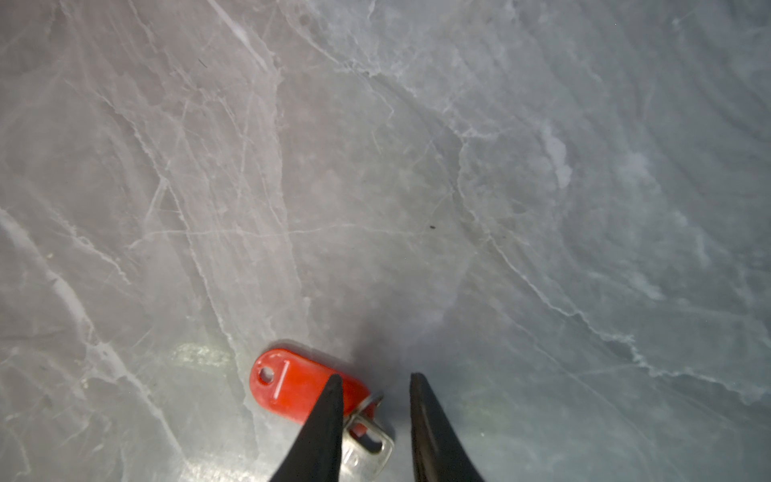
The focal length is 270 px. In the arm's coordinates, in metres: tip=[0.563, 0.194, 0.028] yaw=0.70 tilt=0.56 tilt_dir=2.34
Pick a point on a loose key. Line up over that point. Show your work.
Loose key: pixel (370, 446)
Going straight down, the gripper lands at: (374, 374)
Error right in the picture ≈ -0.002 m
Error up in the picture ≈ -0.024 m
Picture right, in the arm's axes = (cos(yaw), sin(yaw)) = (cos(0.70), sin(0.70)) = (0.765, 0.644)
Picture up, in the arm's axes = (-sin(yaw), cos(yaw)) = (-0.644, 0.765)
Move = error right × picture right + error up × picture up = -0.002 × (0.765, 0.644) + (-0.024) × (-0.644, 0.765) = (0.014, -0.020) m
Goal = tip + move = (0.563, 0.194) + (0.014, -0.020) = (0.577, 0.174) m
Length of the move = √(0.014² + (-0.020)²) = 0.024 m
Lined up to begin with (within 0.02 m)? 0.024 ≥ 0.02, so no
